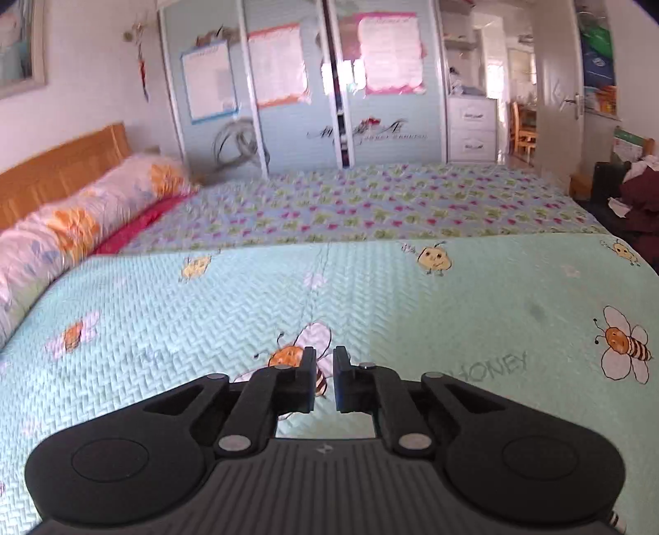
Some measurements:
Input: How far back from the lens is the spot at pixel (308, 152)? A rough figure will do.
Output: 213 centimetres.
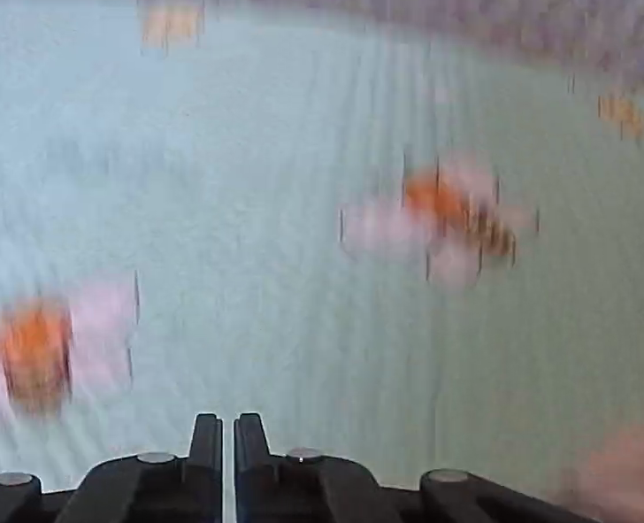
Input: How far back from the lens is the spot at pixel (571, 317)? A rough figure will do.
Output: 46 centimetres.
